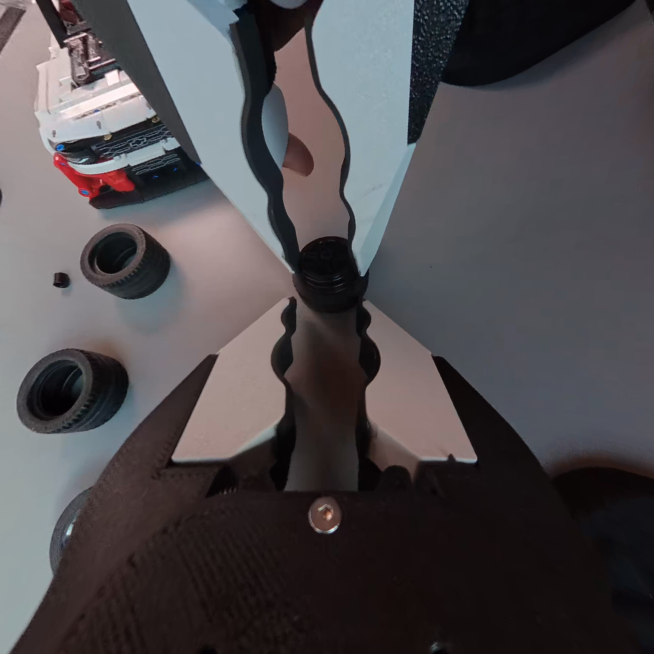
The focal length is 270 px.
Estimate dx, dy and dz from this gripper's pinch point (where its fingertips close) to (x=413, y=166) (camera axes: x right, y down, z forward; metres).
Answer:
(0.058, -0.092, 0.030)

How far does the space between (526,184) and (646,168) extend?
6.7cm

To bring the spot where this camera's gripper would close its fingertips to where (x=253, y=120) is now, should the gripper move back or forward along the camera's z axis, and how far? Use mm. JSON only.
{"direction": "back", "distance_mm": 61}

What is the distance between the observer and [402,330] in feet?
0.349

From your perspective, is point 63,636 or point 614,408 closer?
point 63,636

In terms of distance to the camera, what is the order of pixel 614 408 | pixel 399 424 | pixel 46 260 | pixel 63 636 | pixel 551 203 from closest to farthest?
pixel 63 636 < pixel 399 424 < pixel 614 408 < pixel 551 203 < pixel 46 260

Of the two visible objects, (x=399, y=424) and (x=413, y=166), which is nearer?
(x=399, y=424)

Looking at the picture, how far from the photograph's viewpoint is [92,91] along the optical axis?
0.169 metres

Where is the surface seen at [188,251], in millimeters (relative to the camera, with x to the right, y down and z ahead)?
(-93, -51, 183)

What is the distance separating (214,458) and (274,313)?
6.5 centimetres

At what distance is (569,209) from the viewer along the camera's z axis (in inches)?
6.29

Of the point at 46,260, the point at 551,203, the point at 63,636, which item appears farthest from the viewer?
the point at 46,260

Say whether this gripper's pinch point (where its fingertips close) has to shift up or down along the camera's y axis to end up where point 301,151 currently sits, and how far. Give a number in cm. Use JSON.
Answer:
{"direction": "up", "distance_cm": 7.7}

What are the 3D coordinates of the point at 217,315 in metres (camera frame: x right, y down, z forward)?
(-0.066, -0.007, 0.167)

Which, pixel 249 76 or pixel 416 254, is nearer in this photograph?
pixel 249 76

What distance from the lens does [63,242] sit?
198 mm

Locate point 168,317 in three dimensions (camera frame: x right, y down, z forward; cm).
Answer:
(-9.8, -0.6, 17.0)

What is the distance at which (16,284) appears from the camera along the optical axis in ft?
0.628

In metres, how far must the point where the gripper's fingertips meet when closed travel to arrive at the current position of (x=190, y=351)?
0.086

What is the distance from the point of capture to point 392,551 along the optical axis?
4.6cm

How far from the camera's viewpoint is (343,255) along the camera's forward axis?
0.142 meters

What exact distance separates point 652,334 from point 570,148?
122mm

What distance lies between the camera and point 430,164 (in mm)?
182

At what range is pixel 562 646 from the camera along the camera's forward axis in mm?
37

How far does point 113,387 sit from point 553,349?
232mm

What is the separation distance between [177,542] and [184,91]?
114 mm

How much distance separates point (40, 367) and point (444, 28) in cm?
21.6
